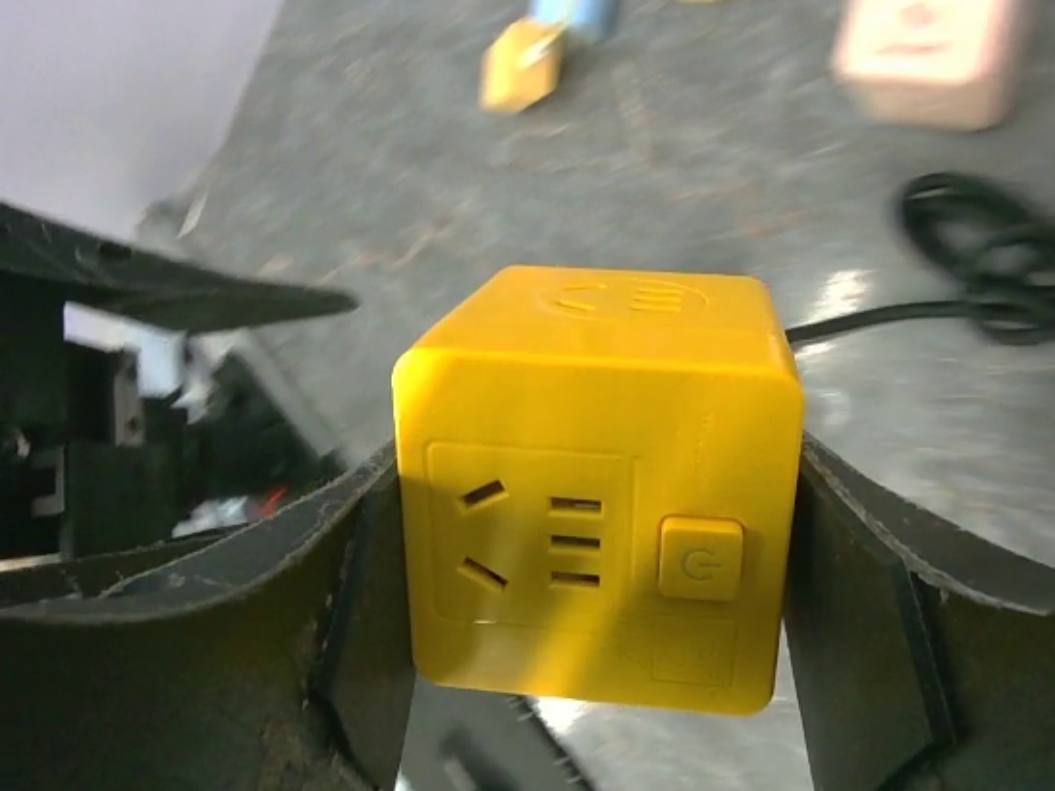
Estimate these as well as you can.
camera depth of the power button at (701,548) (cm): 10.7
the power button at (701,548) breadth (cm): 1.1
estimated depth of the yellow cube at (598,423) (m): 0.104
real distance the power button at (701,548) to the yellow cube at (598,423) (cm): 2.3
